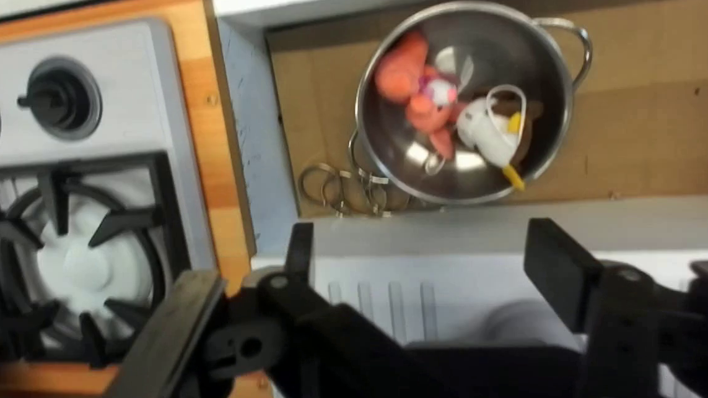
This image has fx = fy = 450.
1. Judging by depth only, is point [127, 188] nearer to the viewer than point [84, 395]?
Yes
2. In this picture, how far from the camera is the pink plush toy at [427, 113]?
Approximately 0.288 m
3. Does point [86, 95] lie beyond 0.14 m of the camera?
Yes
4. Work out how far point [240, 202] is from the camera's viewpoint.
Approximately 0.274 m
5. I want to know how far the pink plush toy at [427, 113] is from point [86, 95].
Approximately 0.201 m
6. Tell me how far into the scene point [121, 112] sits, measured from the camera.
Approximately 0.258 m
